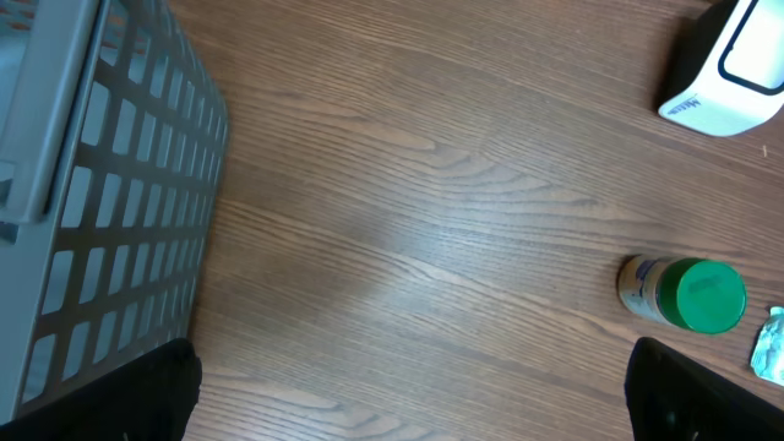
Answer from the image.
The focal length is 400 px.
forward gap from the fingertips along the gripper's pointing direction to the grey slatted basket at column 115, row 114: 10 centimeters
pre-approach TCP alignment for the grey slatted basket: 12 centimeters to the left, 4 centimeters up
the jar along-axis offset from the gripper tips: 21 centimeters
L/R of the jar w.r.t. gripper: Right
